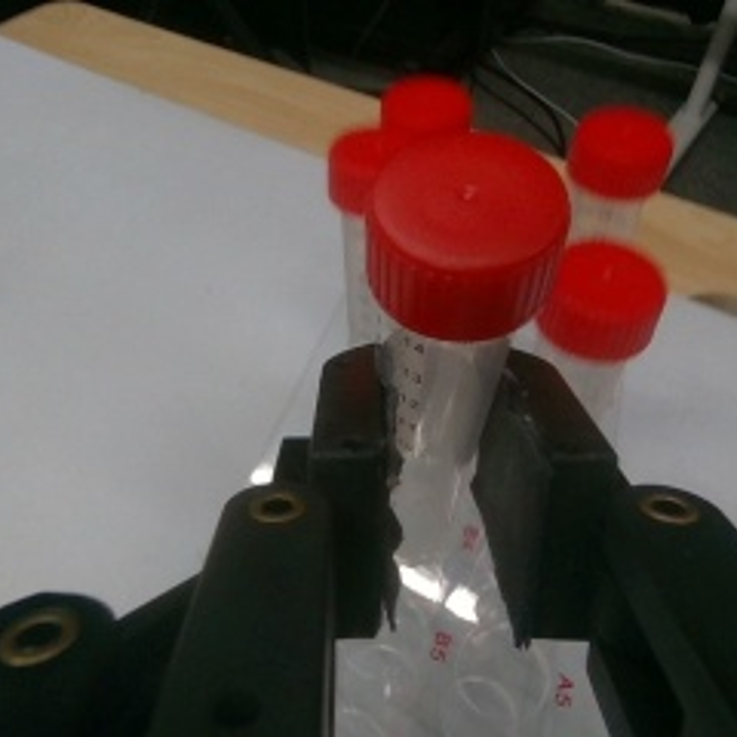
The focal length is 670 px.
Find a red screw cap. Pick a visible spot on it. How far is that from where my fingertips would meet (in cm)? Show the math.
Where the fingertips would meet: pixel (420, 406), depth: about 11.2 cm
Red screw cap: pixel (618, 161), depth: about 13.8 cm
Ahead = object depth - fingertip depth = 13.8 - 11.2 = 2.6 cm
Right of the fingertips: about 4.3 cm
Down from the fingertips: about -4.9 cm
Total distance = sqrt(ahead^2 + right^2 + down^2) = sqrt(2.6^2 + 4.3^2 + (-4.9)^2) = 7.0 cm
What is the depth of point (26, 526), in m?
0.222
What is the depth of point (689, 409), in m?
0.252
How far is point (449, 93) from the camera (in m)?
0.151
